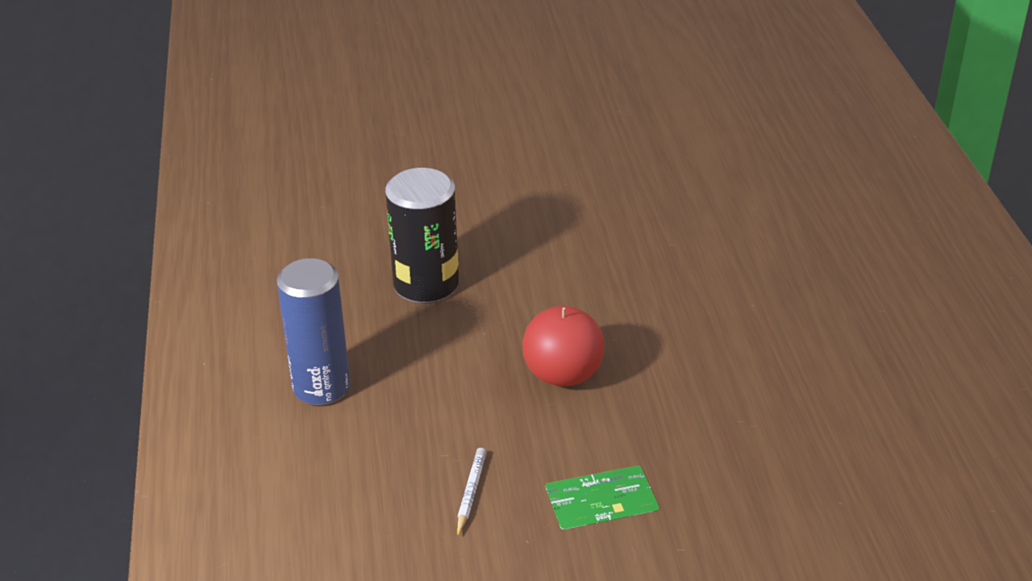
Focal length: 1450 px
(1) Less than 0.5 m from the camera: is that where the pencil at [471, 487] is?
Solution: No.
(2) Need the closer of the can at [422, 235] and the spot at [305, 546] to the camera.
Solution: spot at [305, 546]
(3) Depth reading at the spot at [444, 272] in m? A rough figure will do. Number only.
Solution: 1.4
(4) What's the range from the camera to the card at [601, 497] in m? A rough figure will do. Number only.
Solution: 1.2
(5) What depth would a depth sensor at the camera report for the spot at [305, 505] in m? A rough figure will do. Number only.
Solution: 1.2
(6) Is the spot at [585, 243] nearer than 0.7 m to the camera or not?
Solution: No.
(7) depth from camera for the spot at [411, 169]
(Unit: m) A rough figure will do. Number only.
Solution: 1.4
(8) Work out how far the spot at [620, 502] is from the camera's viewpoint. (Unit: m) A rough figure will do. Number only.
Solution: 1.2
